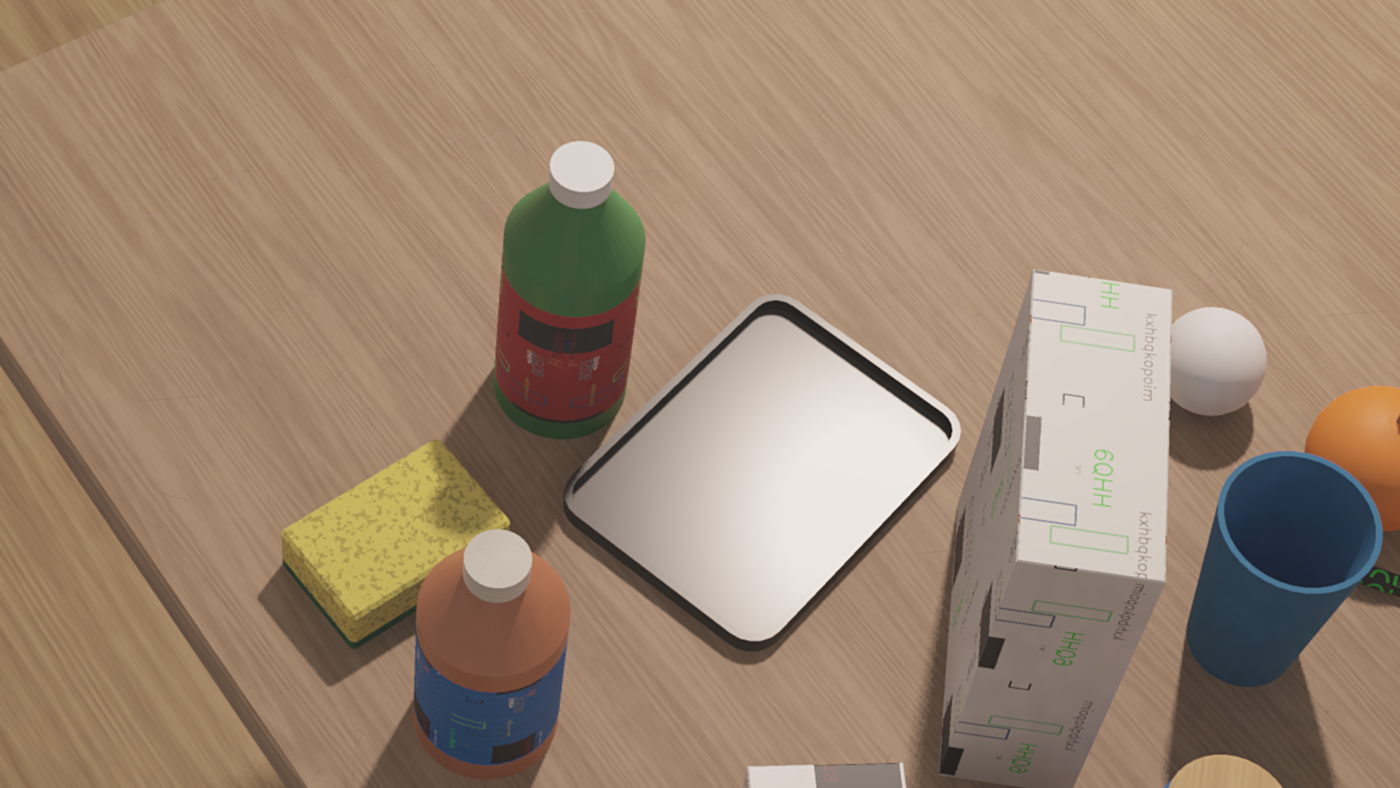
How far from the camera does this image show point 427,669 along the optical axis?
133.3 cm

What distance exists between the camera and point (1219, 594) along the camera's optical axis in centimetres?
140.5

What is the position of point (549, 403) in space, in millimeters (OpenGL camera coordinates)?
(-76, -5, -1477)

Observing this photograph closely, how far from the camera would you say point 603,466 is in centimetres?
149.4

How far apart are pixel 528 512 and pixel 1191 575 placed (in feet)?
1.11

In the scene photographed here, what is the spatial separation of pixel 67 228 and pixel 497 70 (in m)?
0.26

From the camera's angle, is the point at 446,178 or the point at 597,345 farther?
the point at 446,178

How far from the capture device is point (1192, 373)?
1.51 m

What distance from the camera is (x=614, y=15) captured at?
65.66 inches

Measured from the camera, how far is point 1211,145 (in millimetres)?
1657

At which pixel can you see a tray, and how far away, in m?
(761, 471), 1.501 m

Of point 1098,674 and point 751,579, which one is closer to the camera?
point 1098,674

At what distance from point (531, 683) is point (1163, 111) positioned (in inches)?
22.21

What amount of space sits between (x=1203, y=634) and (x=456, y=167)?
476 millimetres

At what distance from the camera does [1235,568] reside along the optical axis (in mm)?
1375

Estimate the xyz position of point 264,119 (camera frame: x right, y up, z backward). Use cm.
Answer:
(-23.8, 15.0, -160.1)

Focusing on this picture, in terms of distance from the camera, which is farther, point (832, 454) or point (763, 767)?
point (832, 454)

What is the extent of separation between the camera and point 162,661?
2380mm

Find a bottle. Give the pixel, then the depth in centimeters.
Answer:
(568, 298), 140.2 centimeters
